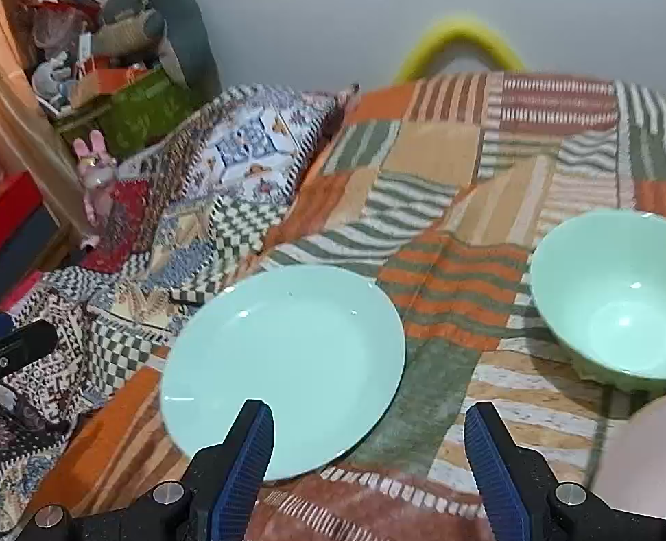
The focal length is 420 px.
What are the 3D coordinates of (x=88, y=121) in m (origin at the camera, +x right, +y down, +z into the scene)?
(-0.840, -0.523, 1.213)

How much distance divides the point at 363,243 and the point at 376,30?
111.4 centimetres

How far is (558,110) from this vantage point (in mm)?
511

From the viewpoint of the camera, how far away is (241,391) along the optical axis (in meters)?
0.290

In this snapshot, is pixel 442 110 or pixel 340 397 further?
pixel 442 110

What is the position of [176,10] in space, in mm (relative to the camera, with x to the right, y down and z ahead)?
(-562, -923, 1218)

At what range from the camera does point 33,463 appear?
0.421 m

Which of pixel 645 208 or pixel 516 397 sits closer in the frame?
pixel 516 397

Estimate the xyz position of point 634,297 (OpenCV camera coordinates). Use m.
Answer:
(0.205, 0.014, 0.236)

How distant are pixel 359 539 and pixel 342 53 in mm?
1427

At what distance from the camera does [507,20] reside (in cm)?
104.9

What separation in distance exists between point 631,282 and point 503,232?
13.1cm

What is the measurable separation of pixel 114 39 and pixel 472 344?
5.325 ft

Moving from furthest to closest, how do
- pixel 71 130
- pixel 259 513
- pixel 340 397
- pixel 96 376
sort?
pixel 71 130 → pixel 96 376 → pixel 340 397 → pixel 259 513

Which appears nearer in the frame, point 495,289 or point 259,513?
point 259,513

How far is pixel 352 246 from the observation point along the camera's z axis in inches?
15.95

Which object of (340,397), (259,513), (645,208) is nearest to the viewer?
(259,513)

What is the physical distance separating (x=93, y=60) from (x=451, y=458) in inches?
63.27

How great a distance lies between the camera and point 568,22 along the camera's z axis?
3.193ft

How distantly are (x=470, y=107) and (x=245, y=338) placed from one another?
467mm

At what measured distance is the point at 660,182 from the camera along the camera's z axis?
0.359 metres

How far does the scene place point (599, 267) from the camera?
24.9cm

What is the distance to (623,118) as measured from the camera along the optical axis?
44.9 cm
